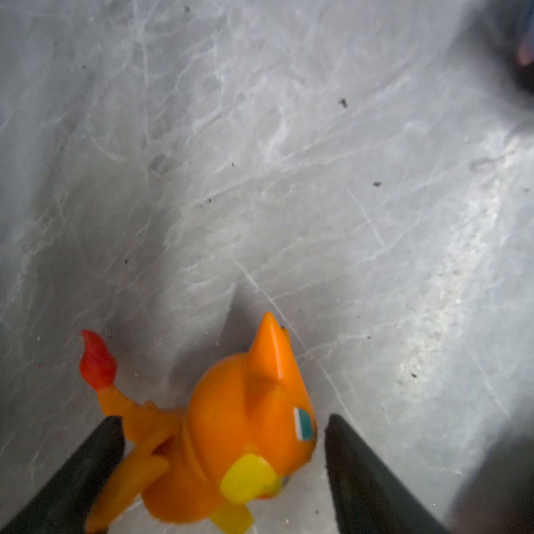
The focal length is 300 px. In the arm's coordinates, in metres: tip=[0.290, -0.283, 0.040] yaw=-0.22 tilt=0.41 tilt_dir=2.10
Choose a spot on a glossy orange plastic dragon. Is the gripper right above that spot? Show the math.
Glossy orange plastic dragon: pixel (236, 448)
Where the gripper would land: (225, 431)
Gap right in the image ≈ 0.007 m
Gap up in the image ≈ 0.006 m (as if seen from straight overhead; perspective puts the point's pixel below the landing spot)
Image right, in the arm's axes = (cos(yaw), sin(yaw)) = (cos(-0.22), sin(-0.22)) = (0.976, -0.218)
Image up, in the arm's axes = (-sin(yaw), cos(yaw)) = (0.218, 0.976)
Move = gap right * image right + gap up * image up = 0.007 * (0.976, -0.218) + 0.006 * (0.218, 0.976) = (0.008, 0.004) m
Target = tip + move = (0.290, -0.283) + (0.008, 0.004) = (0.298, -0.279) m
Length of the move = sqrt(0.008^2 + 0.004^2) = 0.009 m
Lined up (within 0.02 m)? 0.009 < 0.02, so yes
